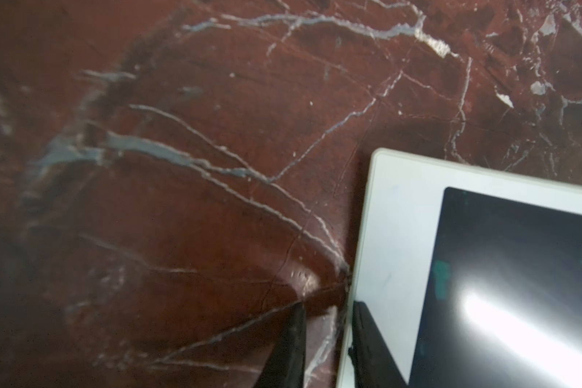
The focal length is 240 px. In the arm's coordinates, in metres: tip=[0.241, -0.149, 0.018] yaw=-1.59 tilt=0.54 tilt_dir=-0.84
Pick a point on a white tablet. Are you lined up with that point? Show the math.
White tablet: pixel (567, 306)
Going straight down, the gripper lands at: (322, 303)
Offset right in the image: about 0.071 m
Offset up in the image: about 0.009 m
Image right, in the arm's axes = (cos(yaw), sin(yaw)) = (cos(-1.59), sin(-1.59)) = (-0.019, -1.000)
Image up, in the arm's axes = (-sin(yaw), cos(yaw)) = (1.000, -0.019)
Move = offset right * image right + offset up * image up = 0.071 * (-0.019, -1.000) + 0.009 * (1.000, -0.019) = (0.008, -0.071) m
Goal = tip + move = (0.241, -0.149) + (0.008, -0.071) = (0.249, -0.220) m
Distance to move = sqrt(0.008^2 + (-0.071)^2) = 0.071 m
Lined up (within 0.02 m)? 0.071 >= 0.02, so no
